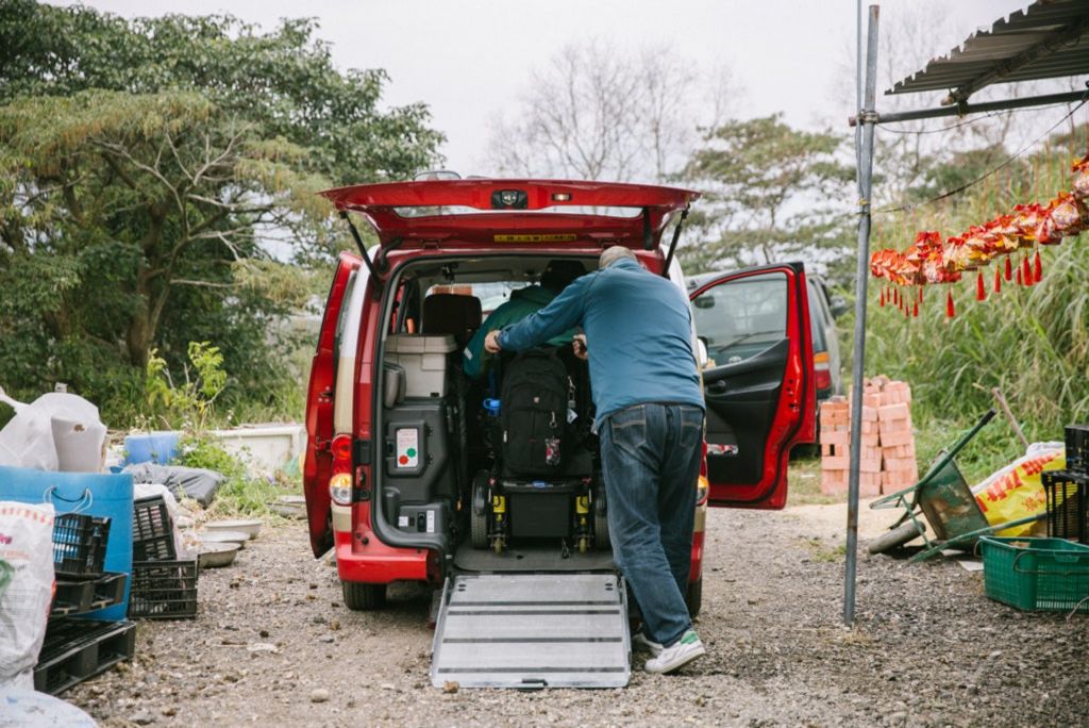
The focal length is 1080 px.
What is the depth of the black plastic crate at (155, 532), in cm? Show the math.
Edges: (154, 495), (154, 561)
Actual span ≈ 33.3 cm
Span in the image = 561 − 495 = 66 px
Depth = focal length × actual span / span in the image = 1080 × 33.3 / 66 = 544.9 cm
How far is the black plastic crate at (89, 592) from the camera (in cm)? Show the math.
Edges: (53, 596), (126, 592)
Actual span ≈ 29.1 cm
Span in the image = √((126 − 53)² + (596 − 592)²) = 73 px
Depth = focal length × actual span / span in the image = 1080 × 29.1 / 73 = 430.5 cm
